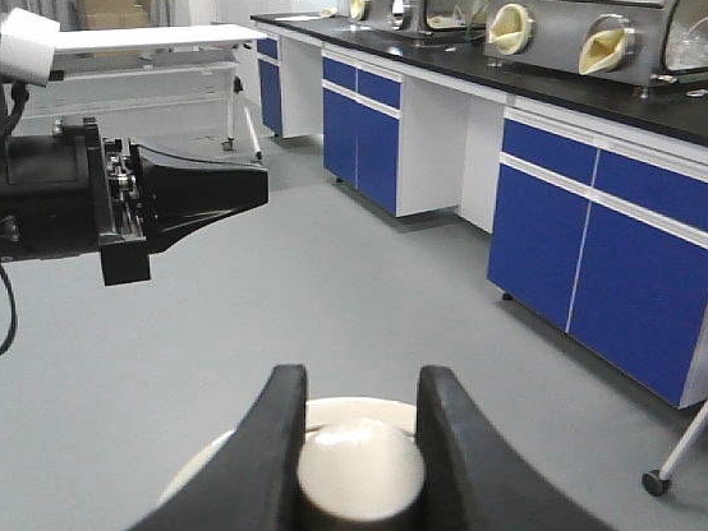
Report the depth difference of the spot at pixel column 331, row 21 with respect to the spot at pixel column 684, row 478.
Depth difference is 6.3 ft.
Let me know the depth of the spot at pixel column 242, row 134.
About 13.1 ft.
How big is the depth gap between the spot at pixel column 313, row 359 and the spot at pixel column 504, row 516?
Just about 5.9 ft.
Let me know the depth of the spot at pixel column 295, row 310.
The spot at pixel column 295, row 310 sits about 7.0 ft away.
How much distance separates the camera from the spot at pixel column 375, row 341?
The depth is 6.5 ft.
